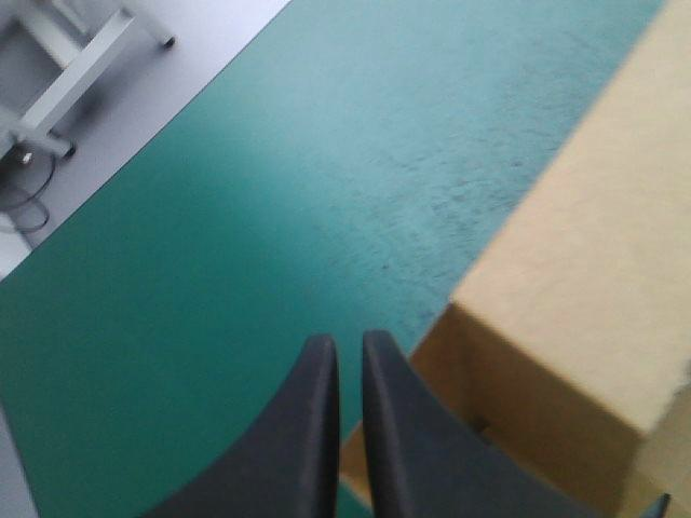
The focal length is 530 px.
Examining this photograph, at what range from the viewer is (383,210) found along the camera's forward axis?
0.503m

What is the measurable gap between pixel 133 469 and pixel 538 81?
524 millimetres

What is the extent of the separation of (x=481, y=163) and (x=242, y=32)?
5.630 feet

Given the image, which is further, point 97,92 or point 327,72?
point 97,92

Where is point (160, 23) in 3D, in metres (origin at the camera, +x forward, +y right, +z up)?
(2.126, -0.713, 0.828)

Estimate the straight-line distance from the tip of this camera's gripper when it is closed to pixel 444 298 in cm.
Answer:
34.5

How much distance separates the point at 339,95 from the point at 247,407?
328 millimetres

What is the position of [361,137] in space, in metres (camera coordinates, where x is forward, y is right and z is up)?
(0.541, 0.020, 0.097)

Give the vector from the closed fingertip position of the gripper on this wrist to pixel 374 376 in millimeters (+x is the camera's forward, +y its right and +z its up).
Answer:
(-25, 4, 6)

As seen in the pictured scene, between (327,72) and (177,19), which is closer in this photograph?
(327,72)

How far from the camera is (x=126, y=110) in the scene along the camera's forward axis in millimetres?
2090

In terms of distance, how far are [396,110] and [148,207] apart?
1.011ft

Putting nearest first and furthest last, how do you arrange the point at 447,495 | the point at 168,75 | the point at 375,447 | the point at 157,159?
the point at 447,495 < the point at 375,447 < the point at 157,159 < the point at 168,75

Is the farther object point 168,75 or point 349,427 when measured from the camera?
point 168,75

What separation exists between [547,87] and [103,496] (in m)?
0.564

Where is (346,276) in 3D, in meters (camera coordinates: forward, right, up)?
(0.495, 0.005, -0.041)

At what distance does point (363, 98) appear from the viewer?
1.826 feet

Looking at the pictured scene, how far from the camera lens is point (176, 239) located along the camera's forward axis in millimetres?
591

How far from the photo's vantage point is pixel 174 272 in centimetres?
57.6

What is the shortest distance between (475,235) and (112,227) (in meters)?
0.424

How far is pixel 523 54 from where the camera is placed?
50.0 cm

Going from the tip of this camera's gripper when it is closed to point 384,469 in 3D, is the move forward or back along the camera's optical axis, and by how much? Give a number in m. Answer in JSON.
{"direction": "back", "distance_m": 0.045}

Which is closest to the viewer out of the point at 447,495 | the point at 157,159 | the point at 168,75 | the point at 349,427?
the point at 447,495

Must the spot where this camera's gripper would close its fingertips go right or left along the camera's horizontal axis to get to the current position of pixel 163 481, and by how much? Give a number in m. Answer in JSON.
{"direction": "left", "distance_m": 0.165}

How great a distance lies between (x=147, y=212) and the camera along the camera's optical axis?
2.041 feet

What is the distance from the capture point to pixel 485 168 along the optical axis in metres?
0.477

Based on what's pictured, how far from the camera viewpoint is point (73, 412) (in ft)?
1.858
